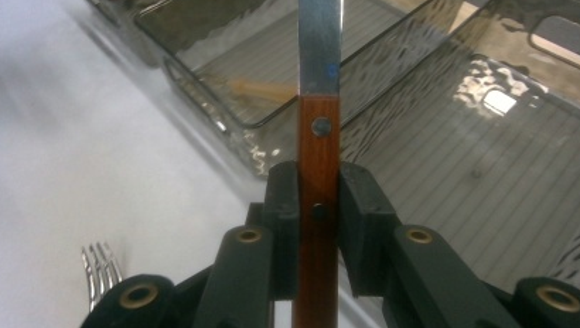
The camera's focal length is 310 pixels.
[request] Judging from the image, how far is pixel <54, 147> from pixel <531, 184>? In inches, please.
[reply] 16.0
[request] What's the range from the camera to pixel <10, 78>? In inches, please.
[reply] 12.7
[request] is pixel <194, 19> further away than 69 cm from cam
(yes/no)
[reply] no
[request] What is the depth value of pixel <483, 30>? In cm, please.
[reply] 28.4
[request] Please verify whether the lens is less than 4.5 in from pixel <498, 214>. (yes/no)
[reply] no
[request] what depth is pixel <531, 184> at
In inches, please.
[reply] 9.5
